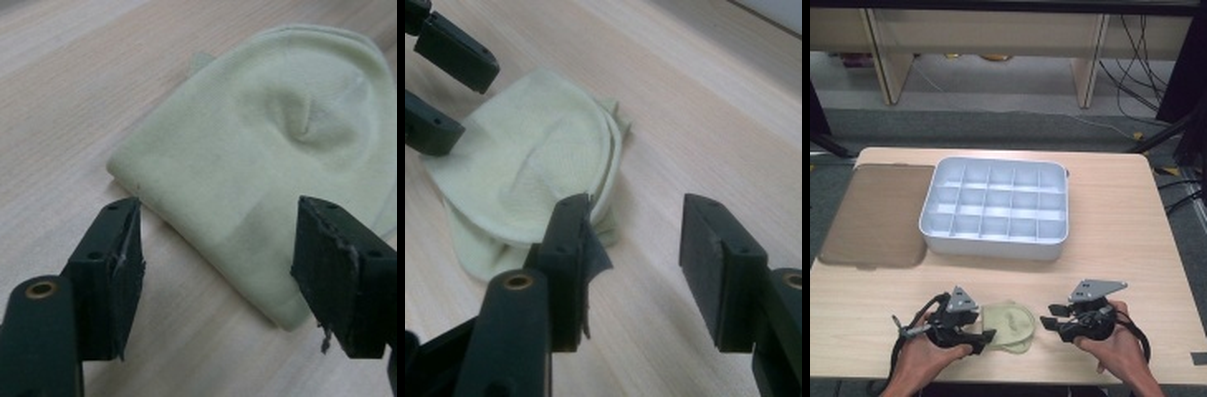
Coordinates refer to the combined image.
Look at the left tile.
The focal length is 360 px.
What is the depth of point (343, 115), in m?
0.128
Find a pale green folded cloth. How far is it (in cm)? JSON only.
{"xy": [288, 156], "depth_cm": 11.1}
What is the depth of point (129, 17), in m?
0.159
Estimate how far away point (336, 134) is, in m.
0.116
